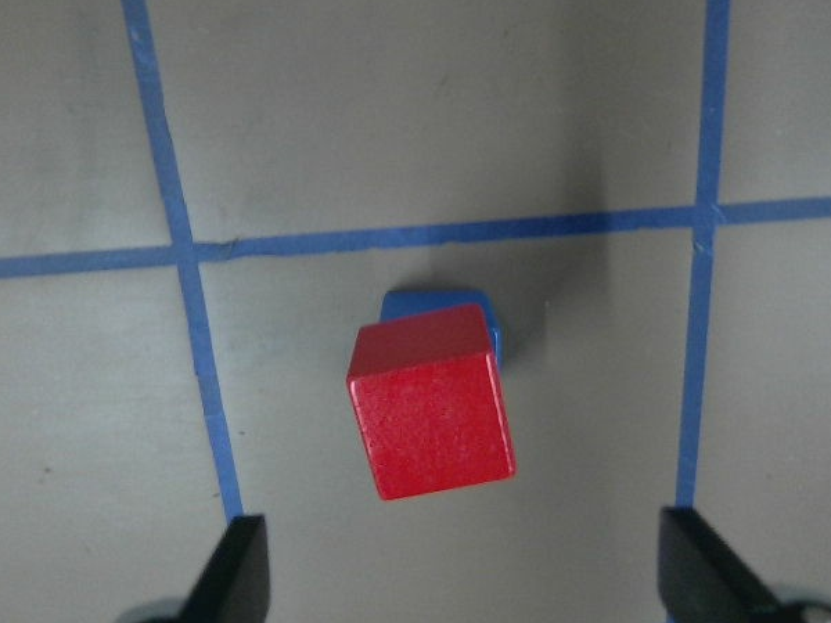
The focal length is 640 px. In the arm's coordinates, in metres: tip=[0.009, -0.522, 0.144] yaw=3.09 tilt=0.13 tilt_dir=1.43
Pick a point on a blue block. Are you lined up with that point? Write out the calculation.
Blue block: pixel (400, 303)
Spot straight below the gripper: (448, 424)
Gap right in the image ≈ -0.017 m
Gap up in the image ≈ 0.021 m
Image right, in the arm's axes = (cos(yaw), sin(yaw)) = (cos(3.09), sin(3.09)) = (-0.999, 0.052)
Image up, in the arm's axes = (-sin(yaw), cos(yaw)) = (-0.052, -0.999)
Move = gap right × image right + gap up × image up = -0.017 × (-0.999, 0.052) + 0.021 × (-0.052, -0.999) = (0.016, -0.022) m
Goal = tip + move = (0.009, -0.522) + (0.016, -0.022) = (0.025, -0.544) m
Length of the move = √(0.016² + (-0.022)²) = 0.027 m
Lined up (within 0.02 m)? 0.027 ≥ 0.02, so no
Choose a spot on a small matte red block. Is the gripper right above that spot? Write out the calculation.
Small matte red block: pixel (423, 377)
Spot straight below the gripper: (448, 424)
Gap right in the image ≈ -0.008 m
Gap up in the image ≈ 0.018 m
Image right, in the arm's axes = (cos(yaw), sin(yaw)) = (cos(3.09), sin(3.09)) = (-0.999, 0.052)
Image up, in the arm's axes = (-sin(yaw), cos(yaw)) = (-0.052, -0.999)
Move = gap right × image right + gap up × image up = -0.008 × (-0.999, 0.052) + 0.018 × (-0.052, -0.999) = (0.007, -0.018) m
Goal = tip + move = (0.009, -0.522) + (0.007, -0.018) = (0.016, -0.540) m
Length of the move = √(0.007² + (-0.018)²) = 0.019 m
Lined up (within 0.02 m)? 0.019 < 0.02, so yes
